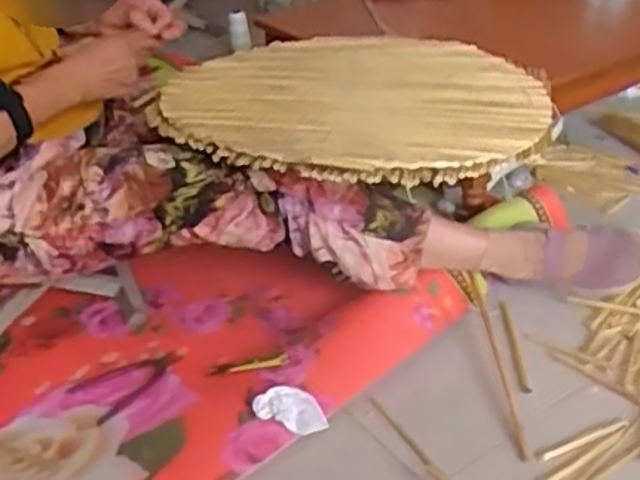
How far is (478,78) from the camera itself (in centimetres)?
127.5

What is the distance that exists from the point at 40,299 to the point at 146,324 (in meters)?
0.17

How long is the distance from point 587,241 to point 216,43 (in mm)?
1477

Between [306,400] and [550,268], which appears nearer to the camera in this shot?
[306,400]

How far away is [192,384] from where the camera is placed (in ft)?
3.69

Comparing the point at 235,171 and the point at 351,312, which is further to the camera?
the point at 351,312

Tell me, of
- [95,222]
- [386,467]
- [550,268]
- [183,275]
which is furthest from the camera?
[183,275]

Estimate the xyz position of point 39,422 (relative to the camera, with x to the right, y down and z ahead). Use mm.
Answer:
(-364, 237, 1105)

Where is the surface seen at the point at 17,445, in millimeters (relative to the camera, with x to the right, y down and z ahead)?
(-379, 257, 1069)

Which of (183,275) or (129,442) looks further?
(183,275)

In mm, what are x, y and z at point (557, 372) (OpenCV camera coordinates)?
(321, 179, 1104)

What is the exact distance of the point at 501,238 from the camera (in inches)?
46.67

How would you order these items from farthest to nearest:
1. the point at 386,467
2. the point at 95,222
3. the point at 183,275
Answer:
the point at 183,275 → the point at 95,222 → the point at 386,467

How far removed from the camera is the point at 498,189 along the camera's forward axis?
1.42 meters

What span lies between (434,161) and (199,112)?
333mm

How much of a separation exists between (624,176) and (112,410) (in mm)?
1023

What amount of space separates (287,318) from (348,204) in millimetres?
214

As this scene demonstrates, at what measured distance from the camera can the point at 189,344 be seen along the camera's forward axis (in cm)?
123.1

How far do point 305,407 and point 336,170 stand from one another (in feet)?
0.99

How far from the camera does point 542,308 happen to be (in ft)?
3.93

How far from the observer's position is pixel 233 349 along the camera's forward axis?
1.18 m

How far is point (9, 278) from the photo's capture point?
112.9cm

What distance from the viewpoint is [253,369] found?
3.694 feet
